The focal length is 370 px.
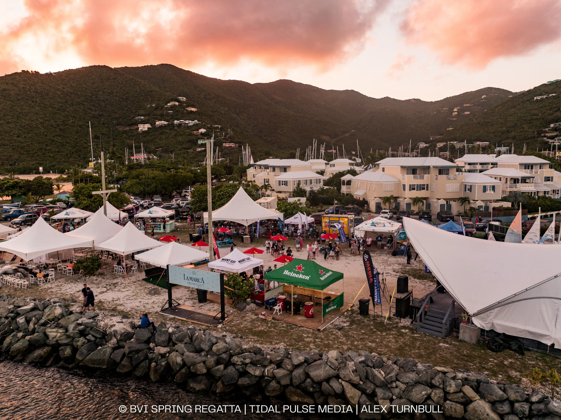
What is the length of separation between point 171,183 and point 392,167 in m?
33.8

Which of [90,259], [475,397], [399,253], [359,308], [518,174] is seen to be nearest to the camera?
[475,397]

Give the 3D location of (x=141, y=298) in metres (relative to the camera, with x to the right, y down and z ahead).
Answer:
(-6.64, 4.24, 17.59)

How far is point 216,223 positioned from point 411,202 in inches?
1082

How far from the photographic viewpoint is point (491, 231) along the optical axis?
22408 mm

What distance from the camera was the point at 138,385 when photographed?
12265 millimetres

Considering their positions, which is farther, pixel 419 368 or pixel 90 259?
pixel 90 259

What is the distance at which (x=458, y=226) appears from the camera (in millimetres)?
26861

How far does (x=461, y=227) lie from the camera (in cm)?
2752

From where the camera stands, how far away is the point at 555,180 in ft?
189

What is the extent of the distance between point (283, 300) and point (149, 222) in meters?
24.1

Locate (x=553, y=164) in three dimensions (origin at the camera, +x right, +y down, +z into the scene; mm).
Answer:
(49975, -8385, 67258)

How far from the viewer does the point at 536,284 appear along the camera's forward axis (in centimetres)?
1196

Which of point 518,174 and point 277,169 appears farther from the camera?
point 277,169

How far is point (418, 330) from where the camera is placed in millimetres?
13837

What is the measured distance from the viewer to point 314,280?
14.5 metres

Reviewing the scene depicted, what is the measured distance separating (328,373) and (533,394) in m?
5.34

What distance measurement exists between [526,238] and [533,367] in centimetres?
1231

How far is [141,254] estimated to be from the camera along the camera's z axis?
19561 mm

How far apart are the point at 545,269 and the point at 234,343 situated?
10.9 meters

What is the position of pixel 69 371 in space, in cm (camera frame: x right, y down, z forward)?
(-763, 585, 1328)

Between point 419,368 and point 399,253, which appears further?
point 399,253

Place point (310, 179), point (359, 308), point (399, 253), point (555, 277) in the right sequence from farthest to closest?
1. point (310, 179)
2. point (399, 253)
3. point (359, 308)
4. point (555, 277)
